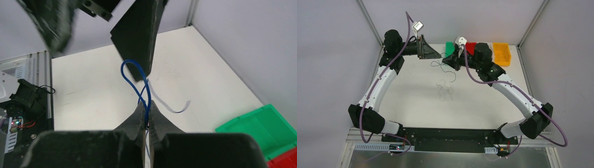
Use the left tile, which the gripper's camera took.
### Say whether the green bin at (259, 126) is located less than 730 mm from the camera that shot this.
Yes.

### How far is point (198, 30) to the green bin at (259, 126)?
529 mm.

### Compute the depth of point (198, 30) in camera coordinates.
795 mm.

